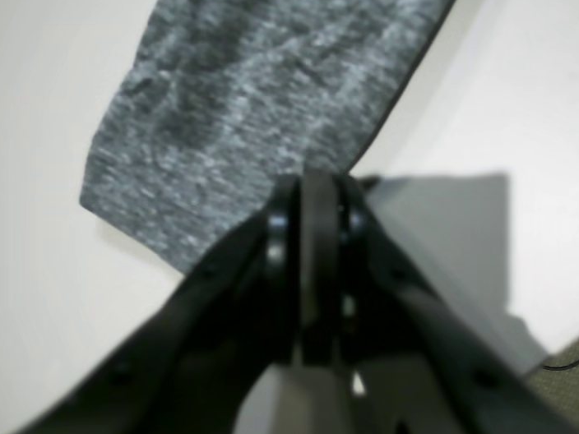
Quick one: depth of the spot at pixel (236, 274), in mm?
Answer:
Roughly 87 mm.
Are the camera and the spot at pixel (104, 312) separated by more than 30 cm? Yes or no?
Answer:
No.
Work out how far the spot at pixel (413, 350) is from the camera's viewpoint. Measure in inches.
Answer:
Roughly 2.8 in.
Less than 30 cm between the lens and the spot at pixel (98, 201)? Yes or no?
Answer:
Yes.
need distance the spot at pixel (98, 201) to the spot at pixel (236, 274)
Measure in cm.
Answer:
Roughly 8.9 cm.
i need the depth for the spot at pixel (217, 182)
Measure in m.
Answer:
Roughly 0.147 m.
